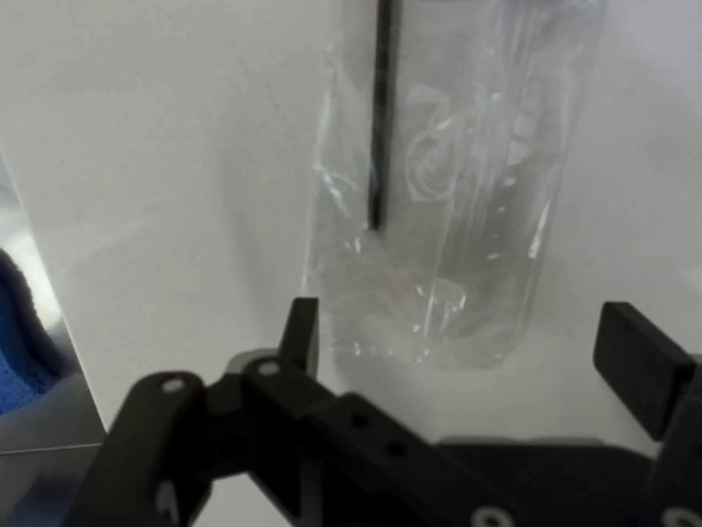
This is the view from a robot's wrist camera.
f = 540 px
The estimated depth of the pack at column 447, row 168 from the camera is 155 millimetres.
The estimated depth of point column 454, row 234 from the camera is 162 millimetres.
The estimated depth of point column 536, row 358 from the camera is 177 millimetres.
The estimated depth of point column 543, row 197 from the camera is 157 millimetres.
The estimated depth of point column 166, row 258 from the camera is 169 millimetres.
